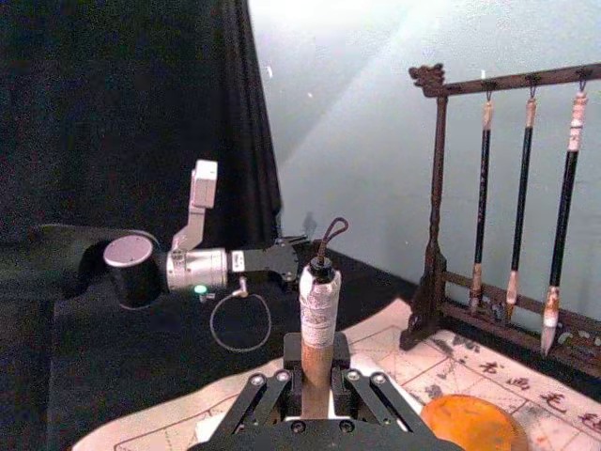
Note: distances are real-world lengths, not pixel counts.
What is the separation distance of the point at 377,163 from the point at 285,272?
1.153 ft

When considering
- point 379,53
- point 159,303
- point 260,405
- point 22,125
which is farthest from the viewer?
point 22,125

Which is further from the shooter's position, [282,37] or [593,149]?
[282,37]

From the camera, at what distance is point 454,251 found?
0.624 meters

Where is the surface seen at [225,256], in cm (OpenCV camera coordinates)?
(-9.8, 4.1, 50.1)

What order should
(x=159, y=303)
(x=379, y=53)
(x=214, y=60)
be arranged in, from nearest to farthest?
(x=379, y=53), (x=159, y=303), (x=214, y=60)

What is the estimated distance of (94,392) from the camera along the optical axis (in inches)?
18.54

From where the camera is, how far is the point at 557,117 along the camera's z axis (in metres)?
0.453

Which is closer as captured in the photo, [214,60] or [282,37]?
[282,37]

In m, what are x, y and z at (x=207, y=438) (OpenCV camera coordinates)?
(-0.097, 0.226, 0.389)

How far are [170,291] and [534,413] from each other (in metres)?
0.445

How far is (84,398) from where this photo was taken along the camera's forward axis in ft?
1.507

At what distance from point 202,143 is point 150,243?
0.591m

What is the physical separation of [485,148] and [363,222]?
42.0 centimetres

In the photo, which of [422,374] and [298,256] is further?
[298,256]

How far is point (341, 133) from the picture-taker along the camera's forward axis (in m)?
0.809

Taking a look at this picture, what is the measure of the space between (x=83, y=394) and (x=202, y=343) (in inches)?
6.58

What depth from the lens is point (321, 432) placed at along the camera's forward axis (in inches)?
3.75

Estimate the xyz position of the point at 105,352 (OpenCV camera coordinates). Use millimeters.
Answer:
(-295, 194, 561)

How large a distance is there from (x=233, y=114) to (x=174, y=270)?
68.0 centimetres

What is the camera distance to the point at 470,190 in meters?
0.574

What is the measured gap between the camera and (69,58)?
832 millimetres

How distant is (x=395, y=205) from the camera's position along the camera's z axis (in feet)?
2.365
